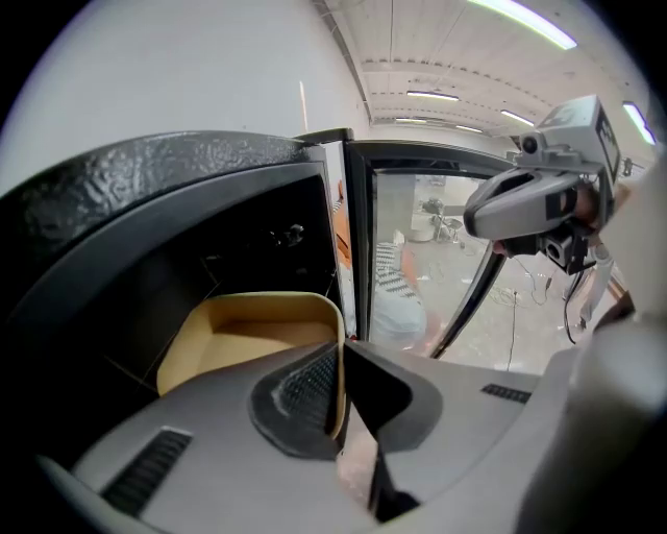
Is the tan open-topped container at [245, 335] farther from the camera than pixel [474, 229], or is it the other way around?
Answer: the tan open-topped container at [245, 335]
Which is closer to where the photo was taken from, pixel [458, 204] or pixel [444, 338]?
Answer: pixel [458, 204]
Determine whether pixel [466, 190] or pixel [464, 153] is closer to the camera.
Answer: pixel [464, 153]
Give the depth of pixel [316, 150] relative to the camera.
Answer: 15.5 centimetres
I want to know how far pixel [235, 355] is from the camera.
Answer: 14.0 centimetres
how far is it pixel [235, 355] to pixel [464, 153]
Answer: 37.8 centimetres
